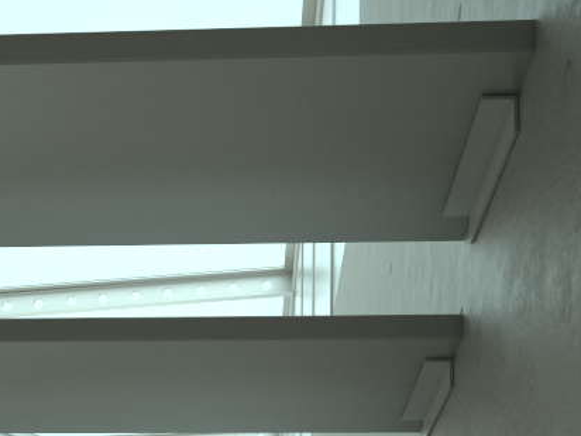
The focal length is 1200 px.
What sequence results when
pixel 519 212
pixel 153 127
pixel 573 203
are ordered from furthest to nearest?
pixel 153 127 > pixel 519 212 > pixel 573 203

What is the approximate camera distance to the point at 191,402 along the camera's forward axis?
2227 mm

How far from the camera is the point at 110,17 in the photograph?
26.1ft

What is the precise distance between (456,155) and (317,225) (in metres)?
0.26

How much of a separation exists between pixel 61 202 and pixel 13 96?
10.7 inches

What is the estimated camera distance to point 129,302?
1138 centimetres

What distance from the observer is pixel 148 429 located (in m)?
2.37

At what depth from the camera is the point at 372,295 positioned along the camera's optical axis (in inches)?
138

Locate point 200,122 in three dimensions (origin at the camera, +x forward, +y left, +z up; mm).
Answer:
(1720, 119, 118)

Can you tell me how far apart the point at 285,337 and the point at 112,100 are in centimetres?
49

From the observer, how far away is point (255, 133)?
68.8 inches

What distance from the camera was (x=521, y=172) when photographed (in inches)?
64.3

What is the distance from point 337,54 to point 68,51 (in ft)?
1.06

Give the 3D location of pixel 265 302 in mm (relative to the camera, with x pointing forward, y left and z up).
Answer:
(12200, 225, -777)

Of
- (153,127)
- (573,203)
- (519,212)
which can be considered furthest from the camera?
(153,127)

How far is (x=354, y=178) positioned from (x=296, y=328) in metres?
0.25

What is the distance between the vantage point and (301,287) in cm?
995

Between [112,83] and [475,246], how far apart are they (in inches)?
23.8

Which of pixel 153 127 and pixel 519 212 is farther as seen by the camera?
pixel 153 127

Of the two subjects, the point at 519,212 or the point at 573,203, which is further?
the point at 519,212

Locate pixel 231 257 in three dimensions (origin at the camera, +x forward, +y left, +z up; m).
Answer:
(11.19, 0.51, -0.33)

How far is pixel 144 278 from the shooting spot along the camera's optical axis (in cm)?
1139

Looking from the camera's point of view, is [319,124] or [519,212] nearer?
[519,212]
